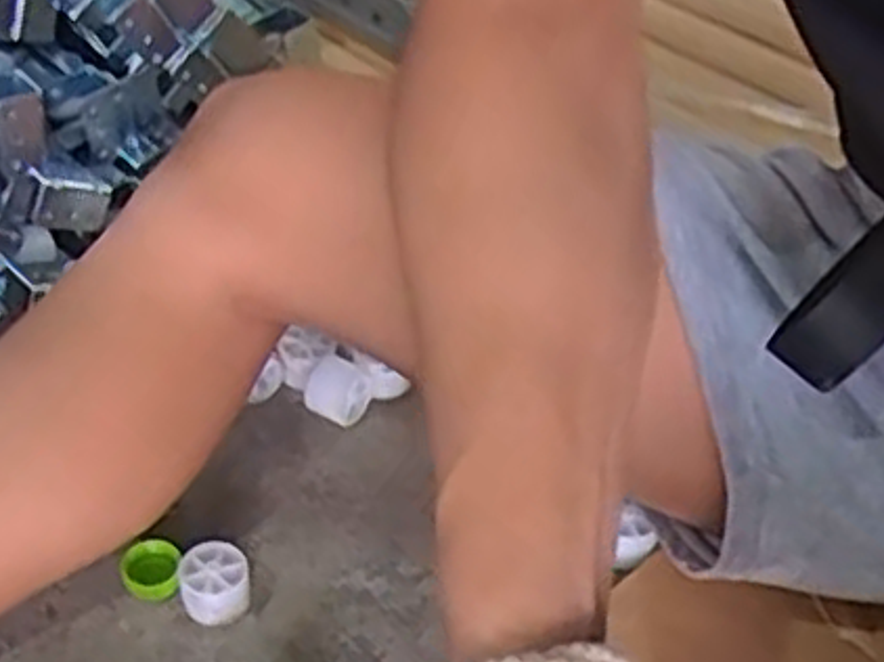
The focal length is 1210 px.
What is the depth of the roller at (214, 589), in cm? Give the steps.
Edge pixels: (214, 540), (214, 628)
Actual size ~ 4.4 cm
Size in pixels = 628 - 540 = 88 px
Distance from the camera = focal length * actual size / size in pixels = 1210 * 4.4 / 88 = 60.5 cm
